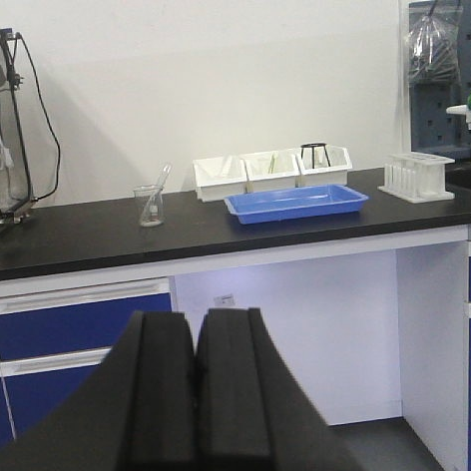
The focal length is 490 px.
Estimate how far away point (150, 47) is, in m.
1.654
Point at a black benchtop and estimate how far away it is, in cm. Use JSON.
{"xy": [57, 244], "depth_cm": 118.6}
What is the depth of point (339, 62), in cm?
168.1
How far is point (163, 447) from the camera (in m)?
0.073
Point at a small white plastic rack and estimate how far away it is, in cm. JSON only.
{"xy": [416, 175], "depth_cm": 120.3}
